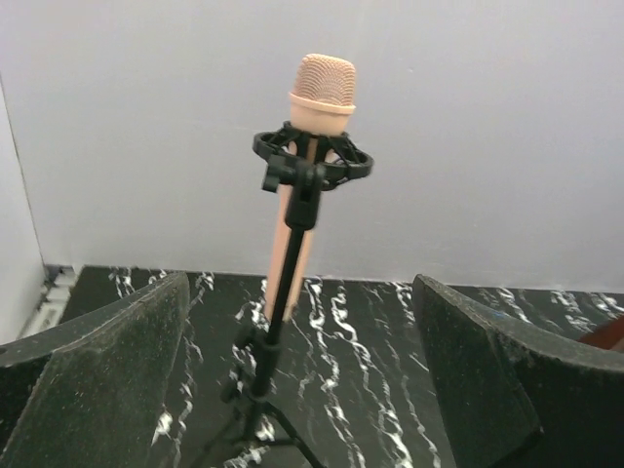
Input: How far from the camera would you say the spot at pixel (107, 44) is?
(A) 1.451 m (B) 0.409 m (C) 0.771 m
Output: B
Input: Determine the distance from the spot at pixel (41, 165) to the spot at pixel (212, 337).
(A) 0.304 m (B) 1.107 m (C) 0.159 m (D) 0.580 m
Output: A
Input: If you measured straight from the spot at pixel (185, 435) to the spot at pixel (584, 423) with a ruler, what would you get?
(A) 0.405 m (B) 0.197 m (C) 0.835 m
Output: A
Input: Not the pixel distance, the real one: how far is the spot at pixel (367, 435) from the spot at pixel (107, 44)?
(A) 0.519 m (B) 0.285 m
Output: A
